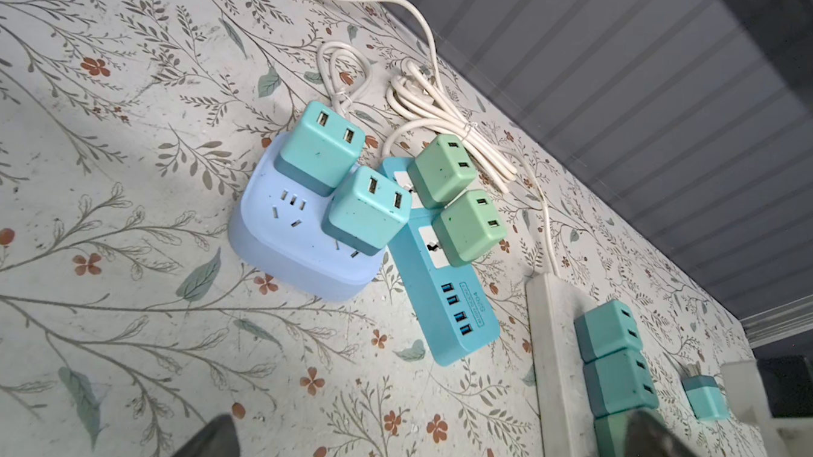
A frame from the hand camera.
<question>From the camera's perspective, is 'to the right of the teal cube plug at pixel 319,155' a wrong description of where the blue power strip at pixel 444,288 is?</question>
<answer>no</answer>
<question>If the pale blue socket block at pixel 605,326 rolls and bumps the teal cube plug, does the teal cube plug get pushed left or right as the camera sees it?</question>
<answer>left</answer>
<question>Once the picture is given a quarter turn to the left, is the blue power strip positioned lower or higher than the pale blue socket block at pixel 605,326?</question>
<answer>lower</answer>
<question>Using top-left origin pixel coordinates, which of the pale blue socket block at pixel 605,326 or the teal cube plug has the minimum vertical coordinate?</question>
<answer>the teal cube plug</answer>
